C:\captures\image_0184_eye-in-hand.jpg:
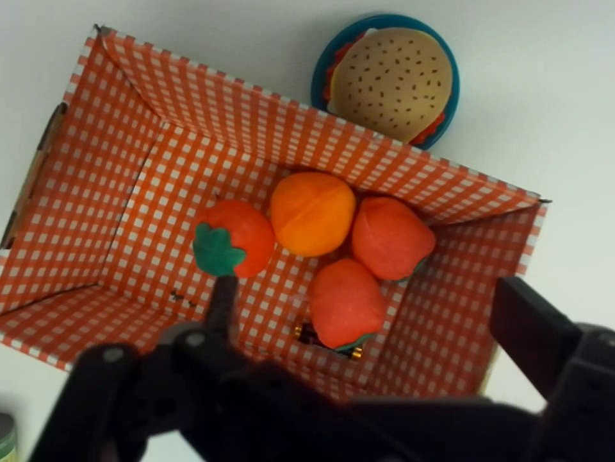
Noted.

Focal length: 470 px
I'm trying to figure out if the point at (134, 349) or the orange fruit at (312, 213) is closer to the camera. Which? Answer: point at (134, 349)
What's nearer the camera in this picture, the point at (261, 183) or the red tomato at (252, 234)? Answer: red tomato at (252, 234)
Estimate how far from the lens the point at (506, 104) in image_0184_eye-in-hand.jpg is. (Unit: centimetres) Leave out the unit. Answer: 34.4
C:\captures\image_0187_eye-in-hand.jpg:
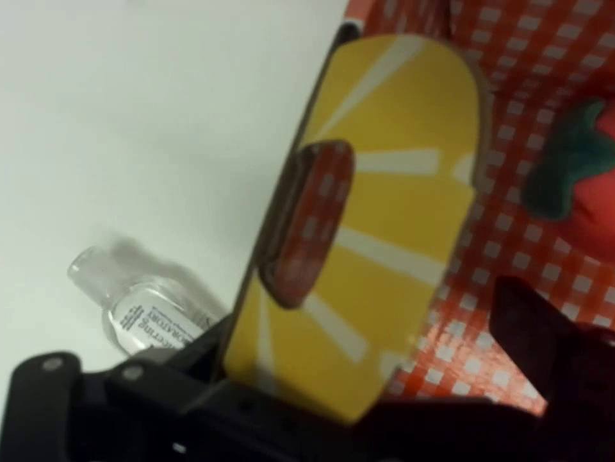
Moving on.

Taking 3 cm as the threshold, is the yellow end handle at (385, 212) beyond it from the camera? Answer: Yes.
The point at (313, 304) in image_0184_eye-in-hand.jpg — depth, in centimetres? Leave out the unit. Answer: 30.6
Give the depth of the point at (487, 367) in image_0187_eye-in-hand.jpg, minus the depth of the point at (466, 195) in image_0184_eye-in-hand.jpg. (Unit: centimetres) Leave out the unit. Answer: -8.8
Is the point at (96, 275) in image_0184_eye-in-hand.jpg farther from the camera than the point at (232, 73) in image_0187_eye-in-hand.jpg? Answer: Yes.
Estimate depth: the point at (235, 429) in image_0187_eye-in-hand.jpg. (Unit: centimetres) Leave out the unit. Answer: 8.5
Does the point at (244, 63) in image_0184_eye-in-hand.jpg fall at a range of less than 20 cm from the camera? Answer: No.
